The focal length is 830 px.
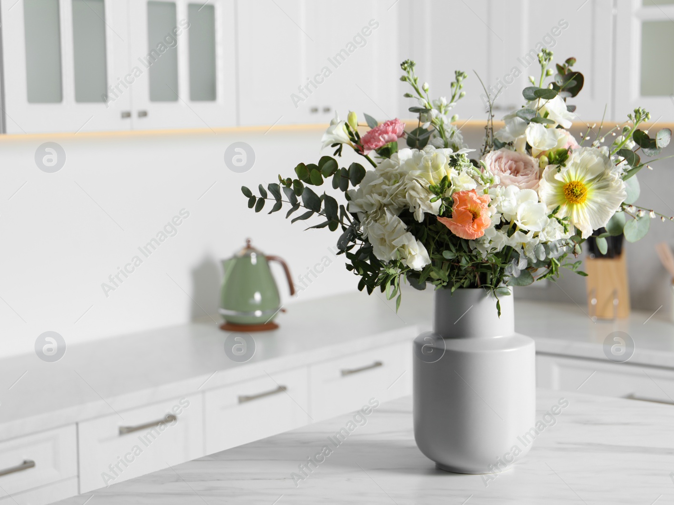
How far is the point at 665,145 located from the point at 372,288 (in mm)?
429

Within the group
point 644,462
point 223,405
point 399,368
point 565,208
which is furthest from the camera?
point 399,368

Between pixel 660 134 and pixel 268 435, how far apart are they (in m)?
1.64

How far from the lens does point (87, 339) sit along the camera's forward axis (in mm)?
2623

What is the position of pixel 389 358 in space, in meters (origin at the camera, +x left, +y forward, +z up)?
(-0.18, 2.80, -0.36)

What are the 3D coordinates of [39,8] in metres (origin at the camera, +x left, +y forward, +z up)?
(0.74, 2.07, 0.61)

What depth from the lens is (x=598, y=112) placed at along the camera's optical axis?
2.76m

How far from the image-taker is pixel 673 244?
3060 millimetres

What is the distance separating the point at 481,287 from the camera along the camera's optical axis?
48.1 inches

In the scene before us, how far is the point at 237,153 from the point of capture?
3050mm

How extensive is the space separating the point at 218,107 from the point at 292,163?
0.76 m

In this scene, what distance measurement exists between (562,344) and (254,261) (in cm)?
103

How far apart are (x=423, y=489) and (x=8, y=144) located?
1.71 meters

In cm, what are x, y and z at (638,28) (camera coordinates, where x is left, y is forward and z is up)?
(-97, 268, 72)

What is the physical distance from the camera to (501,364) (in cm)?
121

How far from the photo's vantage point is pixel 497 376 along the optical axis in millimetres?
1212

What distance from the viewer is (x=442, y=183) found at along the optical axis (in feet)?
3.59

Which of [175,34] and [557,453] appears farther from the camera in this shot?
[175,34]

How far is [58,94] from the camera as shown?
2.14 metres

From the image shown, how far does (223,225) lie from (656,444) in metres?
1.93

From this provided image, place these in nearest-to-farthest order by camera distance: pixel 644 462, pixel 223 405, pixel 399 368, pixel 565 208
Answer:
pixel 565 208
pixel 644 462
pixel 223 405
pixel 399 368

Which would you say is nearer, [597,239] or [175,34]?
[597,239]

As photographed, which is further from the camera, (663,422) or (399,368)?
(399,368)
